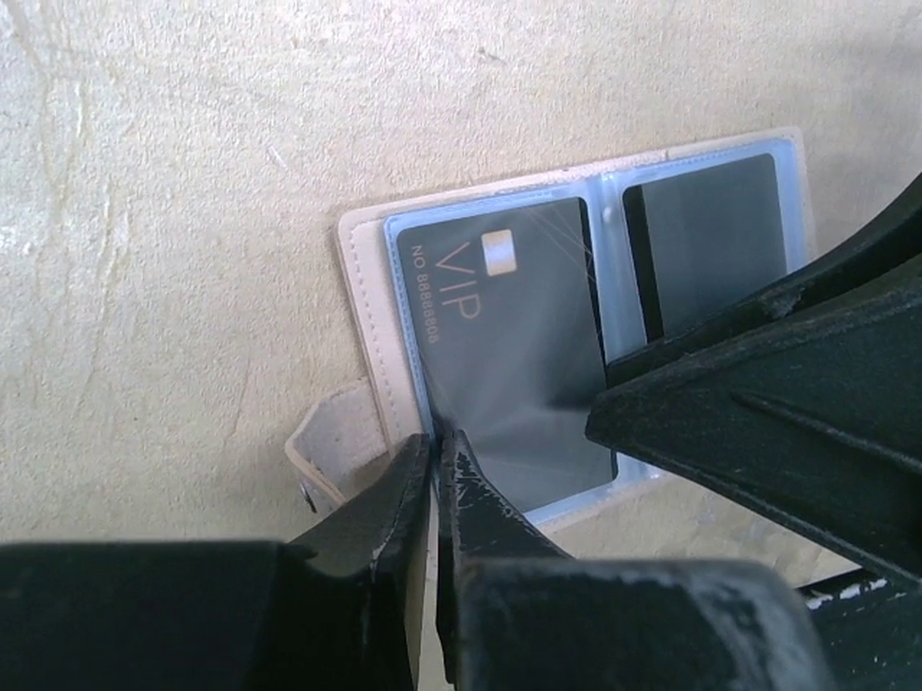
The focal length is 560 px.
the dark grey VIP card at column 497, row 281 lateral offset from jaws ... 0.016 meters right.
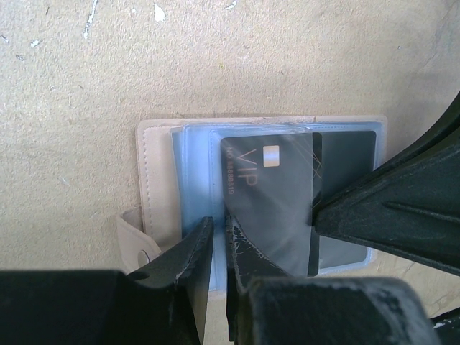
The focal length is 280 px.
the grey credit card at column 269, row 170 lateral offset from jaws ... 0.027 meters right.
